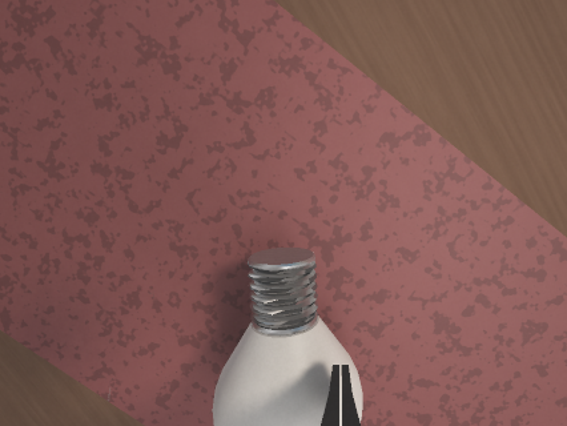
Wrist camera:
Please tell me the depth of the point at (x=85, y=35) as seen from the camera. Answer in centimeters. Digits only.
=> 15.9
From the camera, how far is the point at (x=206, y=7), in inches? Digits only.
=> 5.8
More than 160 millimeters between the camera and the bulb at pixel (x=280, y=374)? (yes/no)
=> no
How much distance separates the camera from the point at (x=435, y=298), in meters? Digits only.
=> 0.148
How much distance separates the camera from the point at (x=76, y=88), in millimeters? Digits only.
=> 163
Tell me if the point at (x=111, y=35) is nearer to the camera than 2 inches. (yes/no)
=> no
